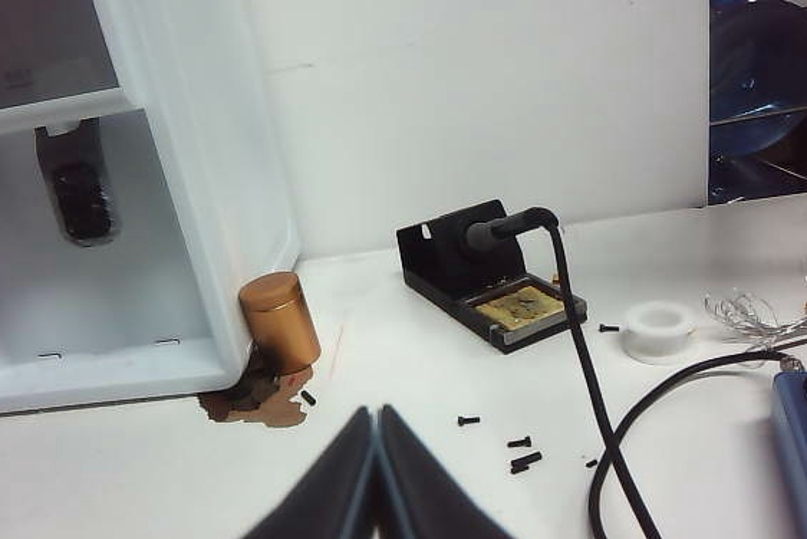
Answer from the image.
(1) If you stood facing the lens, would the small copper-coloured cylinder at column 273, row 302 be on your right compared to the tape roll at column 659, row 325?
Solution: yes
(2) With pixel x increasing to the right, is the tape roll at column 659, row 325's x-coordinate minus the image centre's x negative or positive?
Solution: positive
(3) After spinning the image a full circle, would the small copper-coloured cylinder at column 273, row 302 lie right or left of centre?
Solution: left
